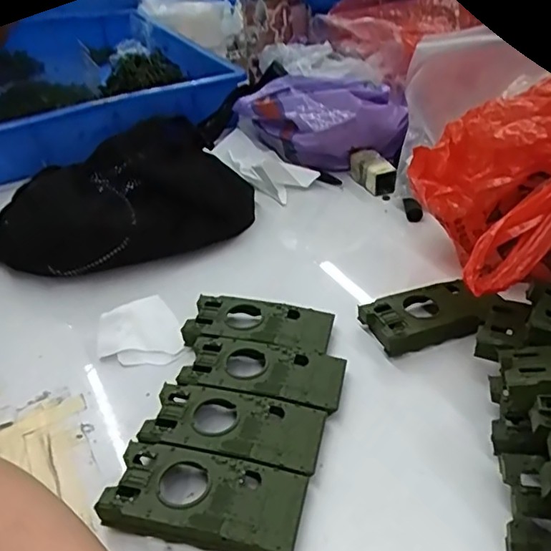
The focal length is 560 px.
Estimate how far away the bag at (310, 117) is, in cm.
65.0
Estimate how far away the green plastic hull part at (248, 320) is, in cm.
41.1
